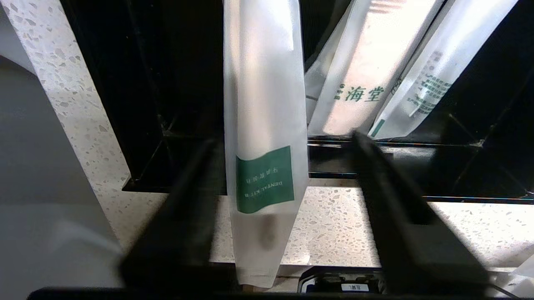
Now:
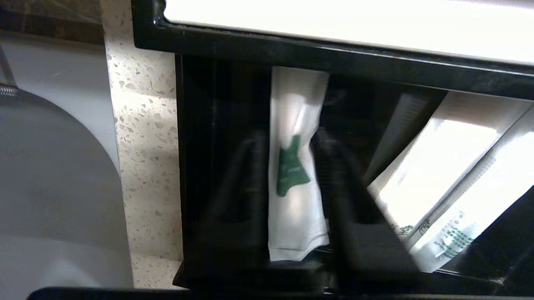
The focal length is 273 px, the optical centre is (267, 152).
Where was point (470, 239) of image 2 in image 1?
[447, 84]
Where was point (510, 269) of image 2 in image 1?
[490, 129]
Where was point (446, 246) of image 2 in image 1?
[420, 100]
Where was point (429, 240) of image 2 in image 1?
[401, 98]
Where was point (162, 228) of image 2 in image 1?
[113, 145]
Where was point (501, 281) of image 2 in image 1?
[481, 144]
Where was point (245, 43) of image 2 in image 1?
out of view
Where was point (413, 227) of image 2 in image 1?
[384, 90]
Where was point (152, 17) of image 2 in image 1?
out of view
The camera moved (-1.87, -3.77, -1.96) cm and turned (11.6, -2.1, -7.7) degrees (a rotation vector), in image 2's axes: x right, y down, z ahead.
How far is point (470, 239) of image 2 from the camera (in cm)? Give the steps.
In image 1: (447, 84)
Lens distortion: small
Corrected for the turn = (447, 84) rotated by (-11.6, 2.1, 7.7) degrees = (462, 165)
Disparity in y = 165 - 239 = -74 px
Pixels from centre = 165 - 152 = 13 px
Depth = (focal length * move down - pixels from centre * move ahead) / disparity = (273 * (-3.77) - 13 * (-1.96)) / (-74) = (-1029.21 - (-25.48)) / (-74) = -1003.73 / (-74) = 13.6 cm
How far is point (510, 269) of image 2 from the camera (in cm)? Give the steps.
In image 1: (490, 129)
Lens distortion: small
Corrected for the turn = (490, 129) rotated by (-11.6, 2.1, 7.7) degrees = (508, 217)
Disparity in y = 217 - 269 = -52 px
Pixels from centre = 217 - 152 = 65 px
Depth = (focal length * move down - pixels from centre * move ahead) / disparity = (273 * (-3.77) - 65 * (-1.96)) / (-52) = (-1029.21 - (-127.4)) / (-52) = -901.81 / (-52) = 17.3 cm
